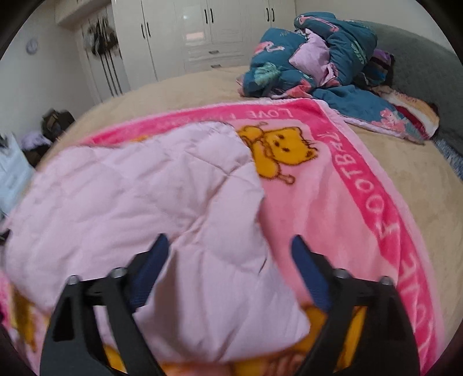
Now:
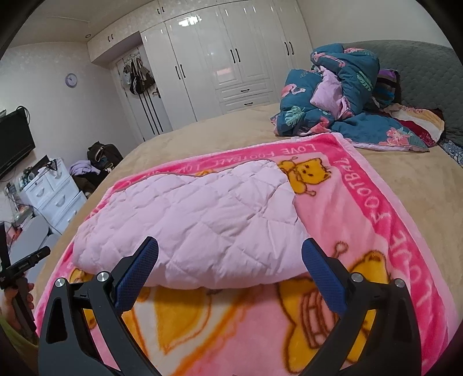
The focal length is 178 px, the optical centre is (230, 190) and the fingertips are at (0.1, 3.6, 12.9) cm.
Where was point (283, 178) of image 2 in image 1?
[243, 156]
